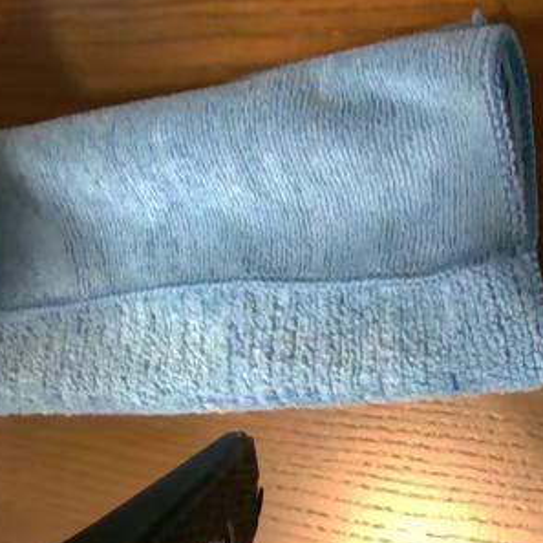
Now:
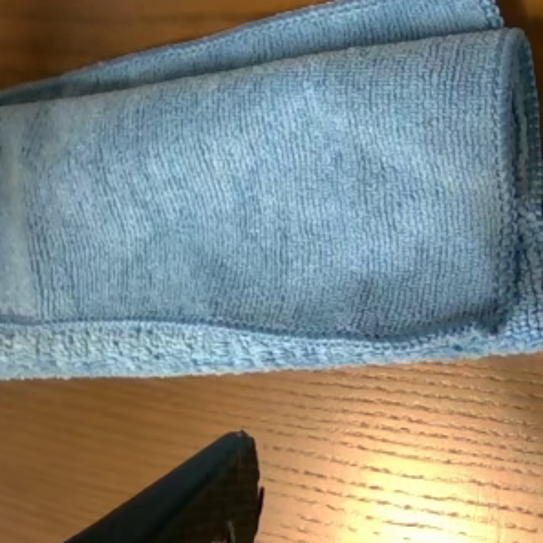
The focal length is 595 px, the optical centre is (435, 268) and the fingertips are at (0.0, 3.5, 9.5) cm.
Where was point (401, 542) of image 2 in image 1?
out of view
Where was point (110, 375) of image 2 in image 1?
[114, 411]
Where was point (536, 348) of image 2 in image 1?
[533, 386]
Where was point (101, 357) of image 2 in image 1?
[108, 391]
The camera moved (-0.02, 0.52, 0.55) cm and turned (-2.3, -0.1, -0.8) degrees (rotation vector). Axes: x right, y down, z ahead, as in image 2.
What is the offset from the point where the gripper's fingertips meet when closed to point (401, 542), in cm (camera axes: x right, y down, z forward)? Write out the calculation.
Match in image 1: out of view, so can't triangulate
Estimated depth ≈ 18.2 cm
Right of the camera = (x − centre x) × depth / focal length = (401 − 435) × 18.2 / 595 = -1.0 cm
Down from the camera = (y − centre y) × depth / focal length = (542 − 268) × 18.2 / 595 = 8.4 cm
From the fingertips = (right, down, depth) − fingertips = (-1.0, 8.4, 18.2) − (0.0, 3.5, 9.5) = (-1.0, 4.9, 8.7) cm
Would closing now pinch that exact spot? no
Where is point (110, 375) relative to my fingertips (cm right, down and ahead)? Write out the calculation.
Match in image 1: (114, 411)
Lens distortion: small
Without the rotation = (114, 411) rotated by (2.3, 0.1, 0.8) degrees = (116, 381)
Disparity in x = 116 − 110 = 6 px, too small to triangulate
Estimated depth ≈ 20.4 cm
Right of the camera = (x − centre x) × depth / focal length = (110 − 435) × 20.4 / 595 = -11.1 cm
Down from the camera = (y − centre y) × depth / focal length = (375 − 268) × 20.4 / 595 = 3.7 cm
From the fingertips = (right, down, depth) − fingertips = (-11.1, 3.7, 20.4) − (0.0, 3.5, 9.5) = (-11.1, 0.2, 10.9) cm
Would closing now pinch that exact spot? no
